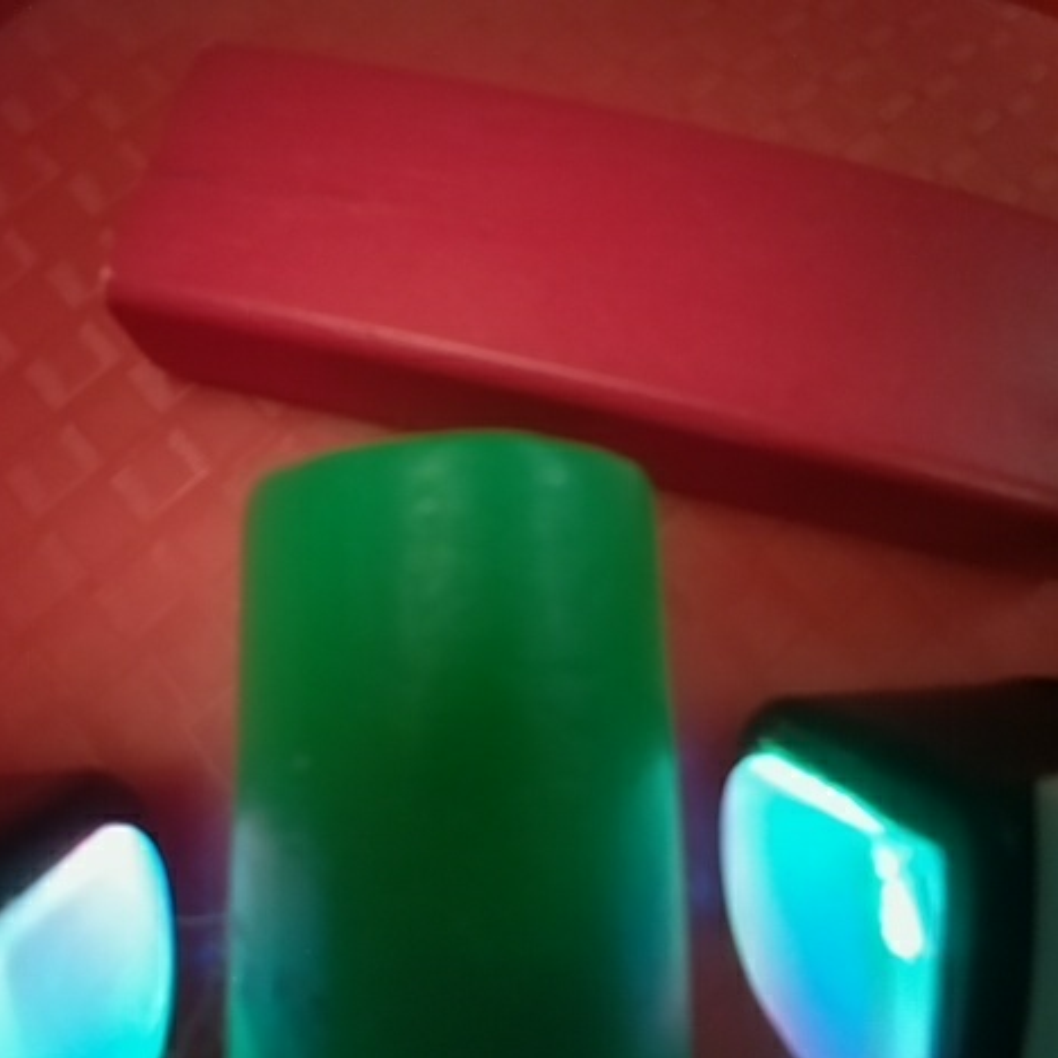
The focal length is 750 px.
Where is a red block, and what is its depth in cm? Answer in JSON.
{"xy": [665, 385], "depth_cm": 5.9}
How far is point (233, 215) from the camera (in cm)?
6.3
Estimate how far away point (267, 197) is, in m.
0.06
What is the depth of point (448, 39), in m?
0.09
